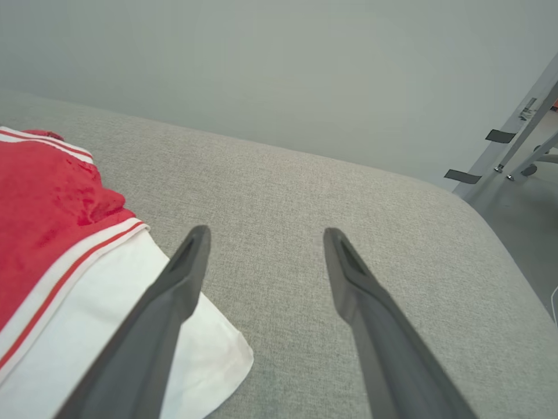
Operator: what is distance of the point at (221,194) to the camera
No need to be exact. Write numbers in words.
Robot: Twenty-six centimetres.
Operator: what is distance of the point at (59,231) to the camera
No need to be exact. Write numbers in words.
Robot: Sixteen centimetres.
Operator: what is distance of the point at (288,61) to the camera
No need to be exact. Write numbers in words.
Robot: Forty-eight centimetres.
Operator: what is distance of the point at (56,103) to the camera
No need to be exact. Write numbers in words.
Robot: Thirty-four centimetres.
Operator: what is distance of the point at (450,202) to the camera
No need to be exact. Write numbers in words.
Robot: Thirty-seven centimetres.
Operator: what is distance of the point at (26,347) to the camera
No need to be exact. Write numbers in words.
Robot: Thirteen centimetres.
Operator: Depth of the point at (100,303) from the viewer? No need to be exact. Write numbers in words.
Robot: Fifteen centimetres.
